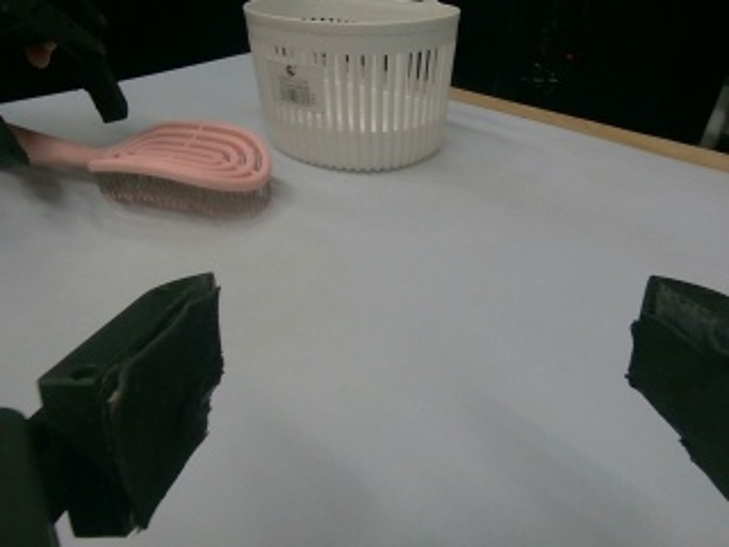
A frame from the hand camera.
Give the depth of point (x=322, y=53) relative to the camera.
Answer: 31.1 centimeters
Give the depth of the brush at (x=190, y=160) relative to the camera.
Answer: 30.7 centimeters
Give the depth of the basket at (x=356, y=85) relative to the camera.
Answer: 31.9 centimeters
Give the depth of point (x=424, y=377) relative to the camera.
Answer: 20.4 centimeters
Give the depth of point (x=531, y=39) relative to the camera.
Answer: 170.2 centimeters
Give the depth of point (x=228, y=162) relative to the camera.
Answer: 30.8 centimeters
